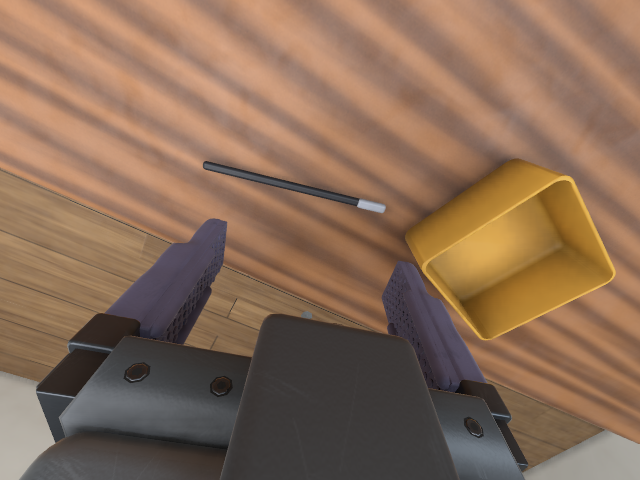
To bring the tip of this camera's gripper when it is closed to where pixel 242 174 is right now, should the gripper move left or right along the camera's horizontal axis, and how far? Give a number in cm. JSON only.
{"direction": "left", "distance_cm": 6.3}

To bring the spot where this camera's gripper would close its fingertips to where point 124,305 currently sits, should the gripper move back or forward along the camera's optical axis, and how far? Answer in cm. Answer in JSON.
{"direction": "back", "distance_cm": 7.4}

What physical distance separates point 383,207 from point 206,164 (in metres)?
0.164

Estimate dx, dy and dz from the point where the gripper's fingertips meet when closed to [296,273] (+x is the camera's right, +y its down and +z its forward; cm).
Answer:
(-2.0, 2.4, 14.8)

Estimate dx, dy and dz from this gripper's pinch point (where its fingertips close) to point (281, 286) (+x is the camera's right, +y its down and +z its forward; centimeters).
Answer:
(-3.8, 4.0, 15.8)

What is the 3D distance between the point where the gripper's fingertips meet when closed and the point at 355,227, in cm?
12.9

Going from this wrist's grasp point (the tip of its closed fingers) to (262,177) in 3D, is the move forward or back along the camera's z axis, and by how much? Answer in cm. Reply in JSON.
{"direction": "forward", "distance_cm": 9.1}

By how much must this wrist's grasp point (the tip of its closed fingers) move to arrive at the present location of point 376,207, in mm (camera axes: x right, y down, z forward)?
(59, -43, 102)

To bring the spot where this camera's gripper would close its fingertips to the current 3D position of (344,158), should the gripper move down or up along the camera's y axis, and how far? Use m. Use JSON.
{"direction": "up", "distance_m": 0.084}

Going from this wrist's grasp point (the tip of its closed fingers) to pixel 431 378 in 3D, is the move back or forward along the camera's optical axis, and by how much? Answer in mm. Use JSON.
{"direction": "back", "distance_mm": 56}

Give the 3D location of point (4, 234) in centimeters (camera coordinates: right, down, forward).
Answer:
(-130.0, -2.3, 114.4)

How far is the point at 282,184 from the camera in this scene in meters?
0.251

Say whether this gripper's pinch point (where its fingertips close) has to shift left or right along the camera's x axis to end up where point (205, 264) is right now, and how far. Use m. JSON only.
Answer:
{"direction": "left", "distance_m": 0.041}

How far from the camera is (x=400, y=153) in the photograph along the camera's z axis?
243 millimetres

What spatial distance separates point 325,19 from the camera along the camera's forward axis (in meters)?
0.199

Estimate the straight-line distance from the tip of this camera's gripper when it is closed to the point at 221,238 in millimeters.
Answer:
49

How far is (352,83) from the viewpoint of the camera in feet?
0.715

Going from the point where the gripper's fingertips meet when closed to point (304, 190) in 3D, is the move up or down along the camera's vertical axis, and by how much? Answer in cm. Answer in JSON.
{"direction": "up", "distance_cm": 5.8}
